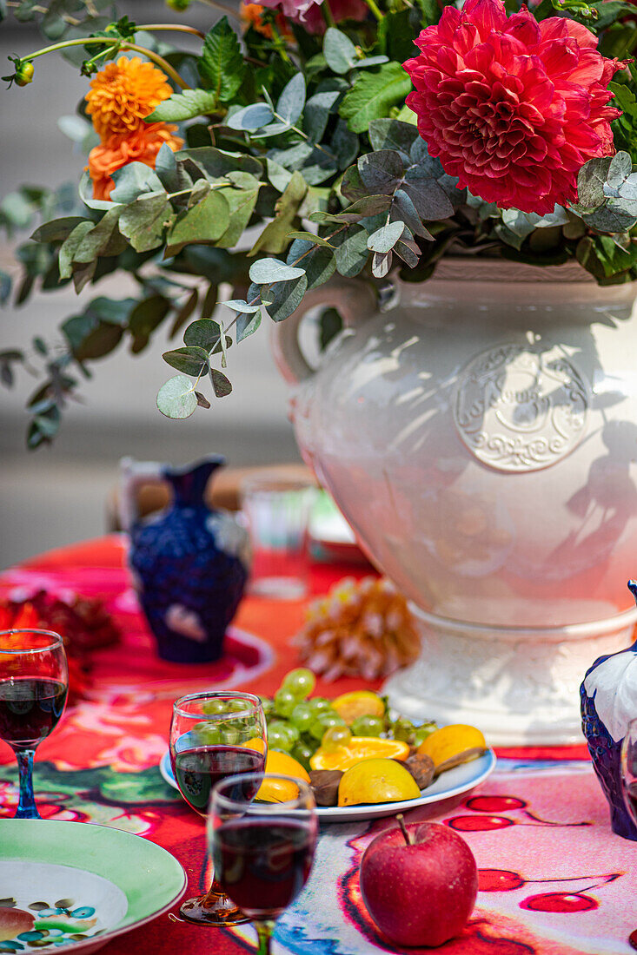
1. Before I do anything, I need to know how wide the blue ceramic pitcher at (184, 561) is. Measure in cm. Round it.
11 cm
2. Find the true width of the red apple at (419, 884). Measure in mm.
74 mm
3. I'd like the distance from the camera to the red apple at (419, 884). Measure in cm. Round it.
96 cm
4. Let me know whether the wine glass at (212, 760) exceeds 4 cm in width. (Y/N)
Y
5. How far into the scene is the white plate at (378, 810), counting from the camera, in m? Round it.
1.11 m
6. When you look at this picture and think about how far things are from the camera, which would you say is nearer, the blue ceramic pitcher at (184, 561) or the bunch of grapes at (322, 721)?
The bunch of grapes
